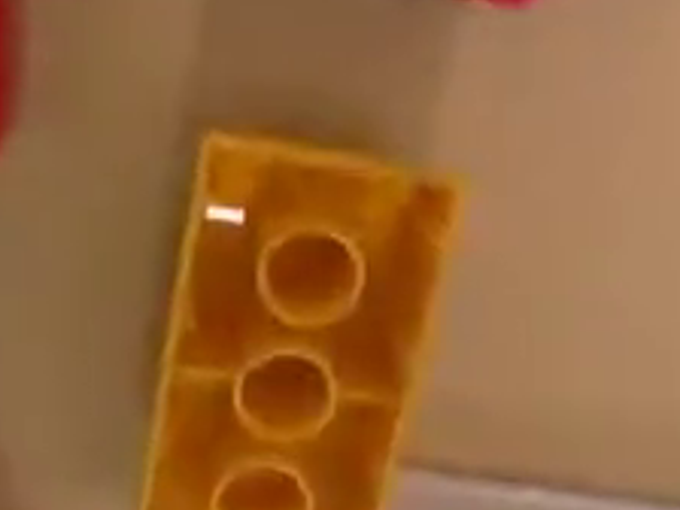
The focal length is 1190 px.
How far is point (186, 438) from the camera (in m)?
0.16
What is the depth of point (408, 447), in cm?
18.1
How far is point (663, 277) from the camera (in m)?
0.17
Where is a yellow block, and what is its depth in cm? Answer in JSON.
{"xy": [314, 250], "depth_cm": 15.0}
